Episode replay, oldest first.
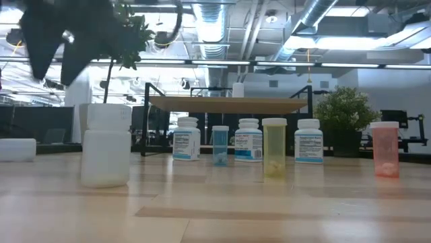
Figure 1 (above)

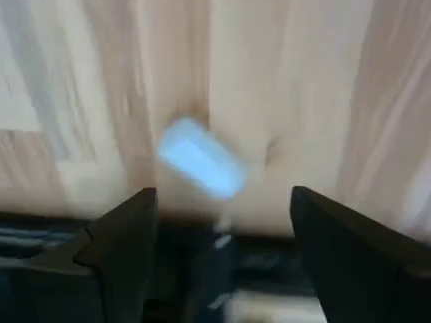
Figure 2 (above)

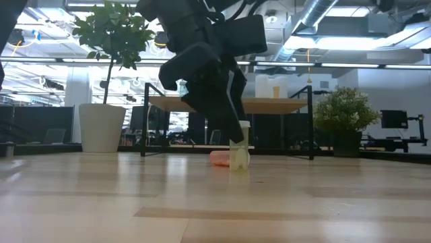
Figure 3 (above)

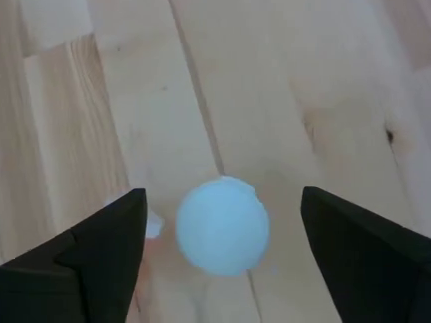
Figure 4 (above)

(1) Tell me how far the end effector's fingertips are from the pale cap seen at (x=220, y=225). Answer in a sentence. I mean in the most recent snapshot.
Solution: Measured at the fingertips, my distance to the pale cap seen at (x=220, y=225) is 2.6 cm.
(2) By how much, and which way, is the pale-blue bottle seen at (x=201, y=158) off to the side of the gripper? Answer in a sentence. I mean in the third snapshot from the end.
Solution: Measured sideways from the fingers, the position of the pale-blue bottle seen at (x=201, y=158) is 0.5 cm to the left.
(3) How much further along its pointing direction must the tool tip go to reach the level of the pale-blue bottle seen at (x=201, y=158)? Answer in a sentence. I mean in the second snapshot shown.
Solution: Only counting the approach direction, the pale-blue bottle seen at (x=201, y=158) is forward of the fingertip plane by 11.5 cm.
